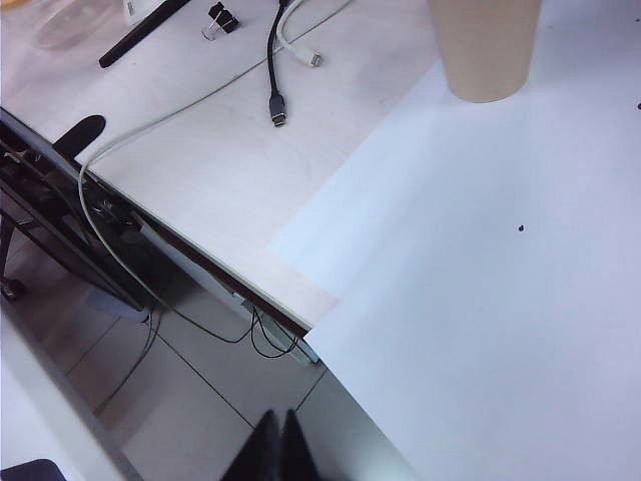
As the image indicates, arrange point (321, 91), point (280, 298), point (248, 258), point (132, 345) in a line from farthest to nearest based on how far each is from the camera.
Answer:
1. point (132, 345)
2. point (321, 91)
3. point (248, 258)
4. point (280, 298)

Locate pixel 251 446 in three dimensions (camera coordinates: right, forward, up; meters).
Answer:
(-0.013, 0.082, -0.037)

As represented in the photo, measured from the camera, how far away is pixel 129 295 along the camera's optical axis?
4.054ft

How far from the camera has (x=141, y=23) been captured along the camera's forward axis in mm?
521

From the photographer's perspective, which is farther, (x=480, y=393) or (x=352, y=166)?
(x=352, y=166)

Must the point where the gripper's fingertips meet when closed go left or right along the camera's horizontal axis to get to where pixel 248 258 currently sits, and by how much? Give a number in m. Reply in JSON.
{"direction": "left", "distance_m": 0.041}

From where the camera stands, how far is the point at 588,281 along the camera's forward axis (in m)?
0.222

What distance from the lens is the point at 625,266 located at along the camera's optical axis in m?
0.221

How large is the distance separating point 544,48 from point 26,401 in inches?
16.29

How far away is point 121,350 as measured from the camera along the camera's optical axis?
1.256 meters

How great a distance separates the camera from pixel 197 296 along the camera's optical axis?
1.273 meters

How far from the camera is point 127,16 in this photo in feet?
1.815

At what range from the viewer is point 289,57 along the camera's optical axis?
406 millimetres

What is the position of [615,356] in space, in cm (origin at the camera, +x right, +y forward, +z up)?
(12.7, 20.1, -5.1)

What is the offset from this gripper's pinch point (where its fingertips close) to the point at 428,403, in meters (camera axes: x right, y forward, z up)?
(0.056, 0.118, -0.039)

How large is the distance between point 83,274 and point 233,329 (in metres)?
0.484

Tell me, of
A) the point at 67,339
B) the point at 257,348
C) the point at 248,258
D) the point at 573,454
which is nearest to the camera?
the point at 573,454

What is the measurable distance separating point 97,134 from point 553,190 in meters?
0.391

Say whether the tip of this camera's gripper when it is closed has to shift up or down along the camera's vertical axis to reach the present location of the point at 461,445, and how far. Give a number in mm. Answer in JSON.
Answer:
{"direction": "down", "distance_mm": 53}

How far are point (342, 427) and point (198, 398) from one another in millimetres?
374

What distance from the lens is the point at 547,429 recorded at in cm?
19.3

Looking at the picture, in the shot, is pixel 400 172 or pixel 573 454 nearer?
pixel 573 454

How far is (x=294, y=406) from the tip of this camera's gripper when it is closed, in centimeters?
98.2

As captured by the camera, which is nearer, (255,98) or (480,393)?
(480,393)

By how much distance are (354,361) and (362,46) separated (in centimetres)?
26.9

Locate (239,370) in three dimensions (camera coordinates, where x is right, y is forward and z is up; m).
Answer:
(-0.210, 1.108, -0.319)

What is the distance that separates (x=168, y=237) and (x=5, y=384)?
141 millimetres
